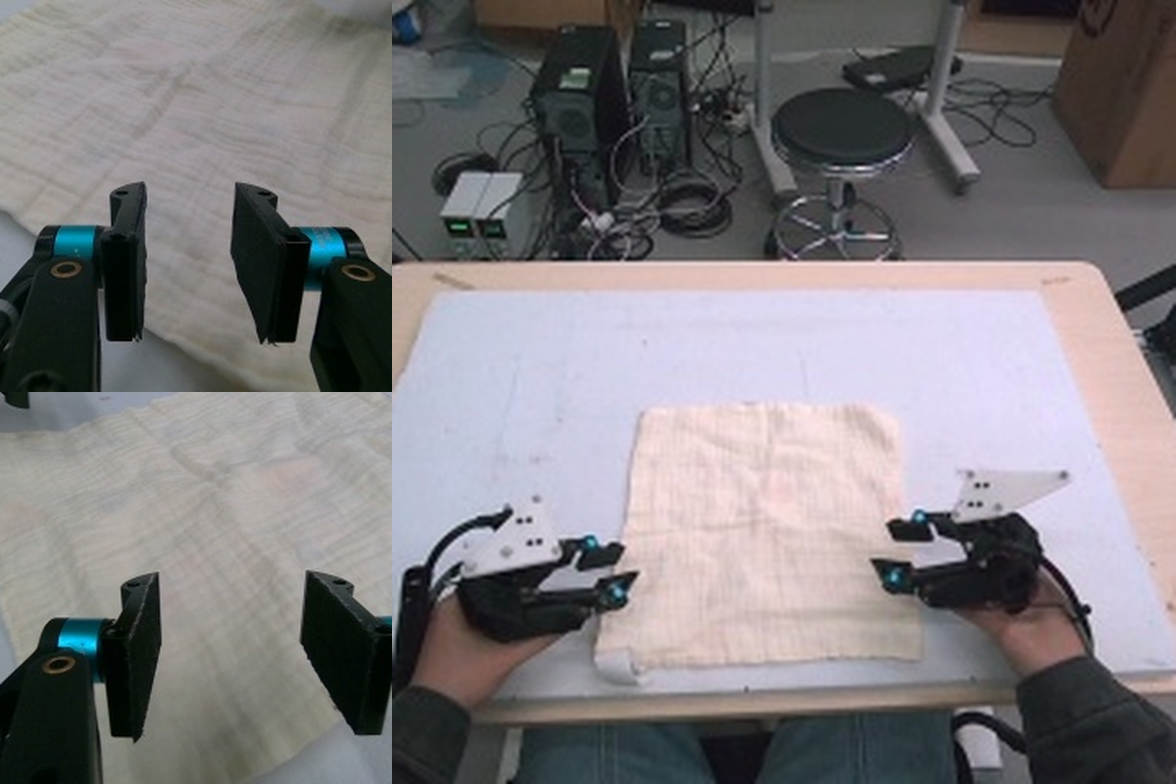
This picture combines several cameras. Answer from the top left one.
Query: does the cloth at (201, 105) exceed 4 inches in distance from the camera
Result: Yep
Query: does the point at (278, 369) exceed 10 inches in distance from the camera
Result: Nope
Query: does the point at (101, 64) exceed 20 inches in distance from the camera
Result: Nope
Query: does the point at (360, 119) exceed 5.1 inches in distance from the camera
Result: Yep
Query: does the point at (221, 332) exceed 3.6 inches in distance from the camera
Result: Yep
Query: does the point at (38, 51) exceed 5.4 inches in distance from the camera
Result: Yep
